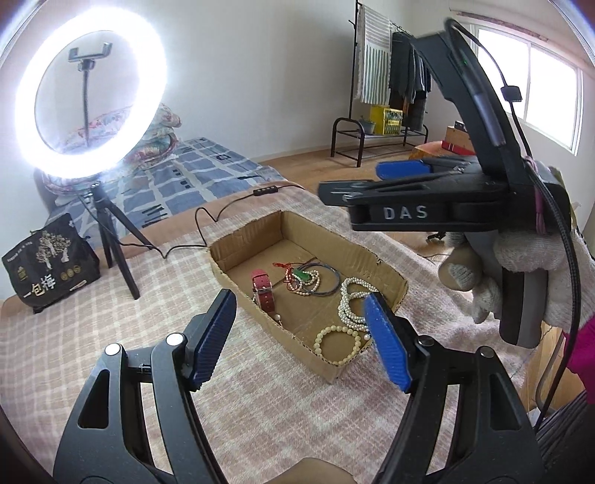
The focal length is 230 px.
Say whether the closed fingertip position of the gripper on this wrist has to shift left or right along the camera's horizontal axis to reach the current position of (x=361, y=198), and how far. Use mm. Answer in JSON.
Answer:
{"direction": "right", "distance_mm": 30}

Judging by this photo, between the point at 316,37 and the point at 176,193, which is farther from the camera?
the point at 316,37

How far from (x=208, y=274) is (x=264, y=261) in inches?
3.93

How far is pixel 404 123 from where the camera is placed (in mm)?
2027

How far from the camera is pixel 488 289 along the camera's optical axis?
0.110m

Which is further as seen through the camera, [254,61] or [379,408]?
[254,61]

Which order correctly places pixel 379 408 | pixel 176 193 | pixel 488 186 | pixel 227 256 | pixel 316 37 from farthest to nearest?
1. pixel 316 37
2. pixel 176 193
3. pixel 227 256
4. pixel 379 408
5. pixel 488 186

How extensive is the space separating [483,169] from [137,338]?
1.320 ft

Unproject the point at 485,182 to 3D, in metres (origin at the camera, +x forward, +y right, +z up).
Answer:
(0.074, 0.082, 0.023)

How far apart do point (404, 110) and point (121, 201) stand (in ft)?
8.050

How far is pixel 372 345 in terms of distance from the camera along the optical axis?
0.870ft

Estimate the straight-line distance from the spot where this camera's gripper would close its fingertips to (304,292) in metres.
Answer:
0.207

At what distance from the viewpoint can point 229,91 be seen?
1324 millimetres

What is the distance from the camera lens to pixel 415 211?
0.092 metres

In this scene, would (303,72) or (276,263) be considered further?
(303,72)

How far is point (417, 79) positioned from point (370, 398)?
2340 mm

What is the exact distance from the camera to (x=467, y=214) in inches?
3.07

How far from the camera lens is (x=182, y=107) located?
119.1 centimetres

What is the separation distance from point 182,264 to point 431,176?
0.401 meters

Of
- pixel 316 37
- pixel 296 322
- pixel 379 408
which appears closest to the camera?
pixel 379 408

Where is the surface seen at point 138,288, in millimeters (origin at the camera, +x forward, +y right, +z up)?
(320, -279, -93)

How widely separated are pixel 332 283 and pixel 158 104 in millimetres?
381

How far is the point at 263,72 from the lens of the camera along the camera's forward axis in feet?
4.525

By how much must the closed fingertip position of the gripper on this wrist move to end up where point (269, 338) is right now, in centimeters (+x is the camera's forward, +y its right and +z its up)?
(14.3, -3.8, -9.8)

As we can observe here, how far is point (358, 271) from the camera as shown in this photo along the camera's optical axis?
346mm

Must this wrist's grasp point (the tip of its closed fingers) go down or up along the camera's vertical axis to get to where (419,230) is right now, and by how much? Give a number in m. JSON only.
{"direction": "up", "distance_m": 0.037}

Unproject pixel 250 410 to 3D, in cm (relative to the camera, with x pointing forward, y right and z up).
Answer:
(19.3, -5.3, -19.3)
